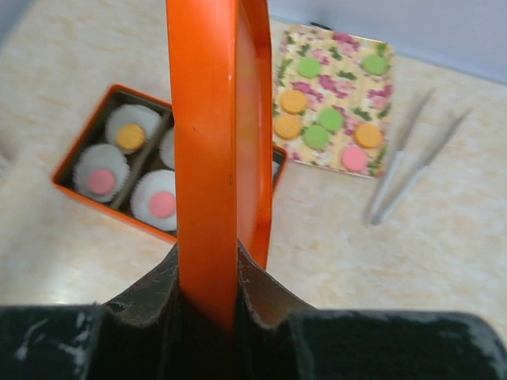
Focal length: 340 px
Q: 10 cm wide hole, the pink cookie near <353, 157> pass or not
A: yep
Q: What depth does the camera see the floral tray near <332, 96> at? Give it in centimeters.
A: The floral tray near <332, 96> appears at a camera distance of 63.4 cm.
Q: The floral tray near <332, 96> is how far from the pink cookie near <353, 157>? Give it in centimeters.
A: The pink cookie near <353, 157> and the floral tray near <332, 96> sit about 12.8 cm from each other.
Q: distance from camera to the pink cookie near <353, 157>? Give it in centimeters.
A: Measured from the camera, the pink cookie near <353, 157> is 59.0 cm away.
